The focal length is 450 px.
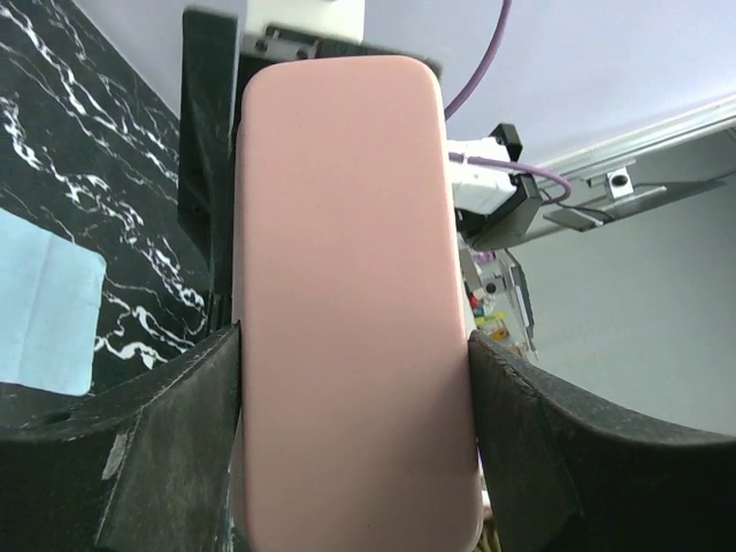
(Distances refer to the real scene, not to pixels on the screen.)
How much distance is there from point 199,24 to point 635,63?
78.4cm

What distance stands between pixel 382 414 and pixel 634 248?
10.490 feet

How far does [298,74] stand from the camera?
130 mm

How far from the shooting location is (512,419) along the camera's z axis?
0.101m

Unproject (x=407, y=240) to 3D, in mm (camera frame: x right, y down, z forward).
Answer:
(14, -11, 130)

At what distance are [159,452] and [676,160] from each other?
353.8 cm

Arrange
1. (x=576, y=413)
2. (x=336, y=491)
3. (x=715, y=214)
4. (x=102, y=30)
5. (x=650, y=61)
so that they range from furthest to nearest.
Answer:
1. (x=715, y=214)
2. (x=650, y=61)
3. (x=102, y=30)
4. (x=336, y=491)
5. (x=576, y=413)

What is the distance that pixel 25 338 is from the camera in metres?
0.356

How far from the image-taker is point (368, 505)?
0.388ft

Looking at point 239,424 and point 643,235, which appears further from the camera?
point 643,235

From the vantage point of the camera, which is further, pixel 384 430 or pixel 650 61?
pixel 650 61

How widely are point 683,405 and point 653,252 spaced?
0.914 m

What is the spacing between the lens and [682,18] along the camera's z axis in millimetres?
669

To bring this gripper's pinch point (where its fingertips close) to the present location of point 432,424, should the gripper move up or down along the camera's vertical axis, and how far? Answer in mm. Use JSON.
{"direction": "down", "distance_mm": 21}

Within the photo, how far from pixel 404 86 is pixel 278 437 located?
0.348 feet

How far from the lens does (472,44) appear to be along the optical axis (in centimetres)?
66.9

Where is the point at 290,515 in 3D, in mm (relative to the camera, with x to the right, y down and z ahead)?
(-18, 62, 117)

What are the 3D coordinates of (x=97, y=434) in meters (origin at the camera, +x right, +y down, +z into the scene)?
(-0.038, 0.022, 0.064)

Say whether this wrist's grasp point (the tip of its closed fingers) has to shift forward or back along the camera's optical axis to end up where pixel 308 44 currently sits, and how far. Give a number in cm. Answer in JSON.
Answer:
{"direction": "forward", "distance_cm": 7.8}

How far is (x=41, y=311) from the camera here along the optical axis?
1.232ft

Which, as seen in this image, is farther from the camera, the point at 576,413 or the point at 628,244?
the point at 628,244

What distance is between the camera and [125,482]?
7.2cm

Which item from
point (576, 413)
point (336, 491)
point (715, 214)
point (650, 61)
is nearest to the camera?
point (576, 413)

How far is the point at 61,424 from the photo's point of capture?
68 mm

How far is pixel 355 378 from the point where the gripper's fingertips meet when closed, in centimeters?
2.7

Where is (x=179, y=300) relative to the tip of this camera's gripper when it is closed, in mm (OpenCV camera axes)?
(-216, 8, 397)
